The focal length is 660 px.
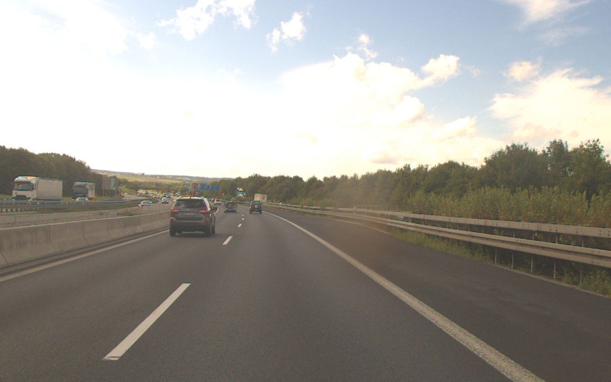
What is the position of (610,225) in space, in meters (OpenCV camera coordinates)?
(6.26, 0.69, 13.64)

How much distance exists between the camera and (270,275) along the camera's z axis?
14.0 metres

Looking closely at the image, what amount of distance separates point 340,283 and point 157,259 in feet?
21.3

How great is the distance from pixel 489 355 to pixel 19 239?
13131 millimetres

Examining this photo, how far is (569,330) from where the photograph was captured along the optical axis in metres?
8.22

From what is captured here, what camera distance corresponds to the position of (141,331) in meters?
7.80

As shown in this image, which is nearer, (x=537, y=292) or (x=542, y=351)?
(x=542, y=351)

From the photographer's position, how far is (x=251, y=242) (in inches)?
989

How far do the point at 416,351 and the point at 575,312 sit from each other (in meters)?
3.87

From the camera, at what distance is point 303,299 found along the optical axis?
10555 millimetres

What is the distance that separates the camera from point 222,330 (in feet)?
25.8

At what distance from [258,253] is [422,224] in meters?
10.3

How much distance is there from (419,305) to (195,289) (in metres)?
4.02

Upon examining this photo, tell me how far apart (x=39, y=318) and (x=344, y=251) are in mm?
13337

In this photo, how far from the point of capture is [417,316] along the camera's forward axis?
9.11m

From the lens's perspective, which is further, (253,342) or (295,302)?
(295,302)

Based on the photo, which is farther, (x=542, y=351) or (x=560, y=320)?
(x=560, y=320)

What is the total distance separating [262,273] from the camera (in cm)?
1434

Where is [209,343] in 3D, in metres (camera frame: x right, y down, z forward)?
(-1.06, 1.60, 7.18)

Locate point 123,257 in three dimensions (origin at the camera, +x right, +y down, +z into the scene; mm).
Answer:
(-4975, 1733, 17771)

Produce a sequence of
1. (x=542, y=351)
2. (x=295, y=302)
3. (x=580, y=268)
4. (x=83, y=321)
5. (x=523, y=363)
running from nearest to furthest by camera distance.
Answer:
(x=523, y=363), (x=542, y=351), (x=83, y=321), (x=295, y=302), (x=580, y=268)

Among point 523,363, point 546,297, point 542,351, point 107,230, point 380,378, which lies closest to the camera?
point 380,378

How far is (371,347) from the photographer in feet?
23.0
